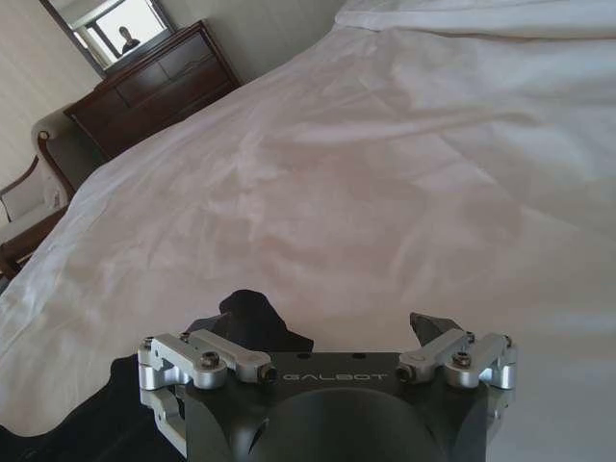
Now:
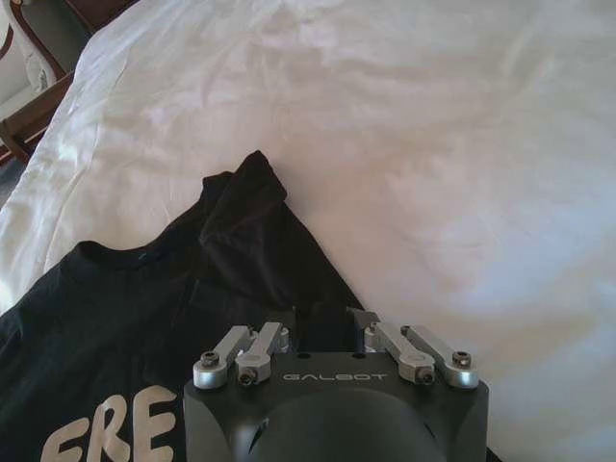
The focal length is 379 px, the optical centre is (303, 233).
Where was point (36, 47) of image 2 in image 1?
[54, 172]
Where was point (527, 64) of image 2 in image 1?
[408, 268]
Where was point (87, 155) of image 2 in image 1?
[40, 305]
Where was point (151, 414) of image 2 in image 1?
out of view
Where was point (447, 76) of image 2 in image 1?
[343, 269]
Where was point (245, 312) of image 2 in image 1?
out of view
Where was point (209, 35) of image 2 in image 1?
[174, 189]
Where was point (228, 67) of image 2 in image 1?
[176, 229]
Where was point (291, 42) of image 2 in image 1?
[229, 211]
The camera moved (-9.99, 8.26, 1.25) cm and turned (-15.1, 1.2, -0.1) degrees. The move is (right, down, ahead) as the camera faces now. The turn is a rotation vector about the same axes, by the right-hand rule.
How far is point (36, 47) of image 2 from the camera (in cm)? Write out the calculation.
In image 1: (54, 172)
Lens distortion: small
With the camera's turn undone = (54, 172) rotated by (15.1, -1.2, 0.1) degrees = (21, 60)
Shift in x = 21 − 36 = -15 px
Pixels from centre = 21 − 303 = -282 px
Depth = (focal length × move right − pixels from centre × move ahead) ÷ shift = (379 × (-9.99) − (-282) × 1.25) ÷ (-15) = (-3786.21 − (-352.5)) ÷ (-15) = -3433.71 ÷ (-15) = 228.9 cm
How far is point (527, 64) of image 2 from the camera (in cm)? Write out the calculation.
In image 1: (408, 268)
Lens distortion: small
With the camera's turn undone = (408, 268) rotated by (15.1, -1.2, 0.1) degrees = (401, 168)
Shift in x = 401 − 527 = -126 px
Pixels from centre = 401 − 303 = 98 px
Depth = (focal length × move right − pixels from centre × move ahead) ÷ shift = (379 × (-9.99) − 98 × 1.25) ÷ (-126) = (-3786.21 − 122.5) ÷ (-126) = -3908.71 ÷ (-126) = 31.0 cm
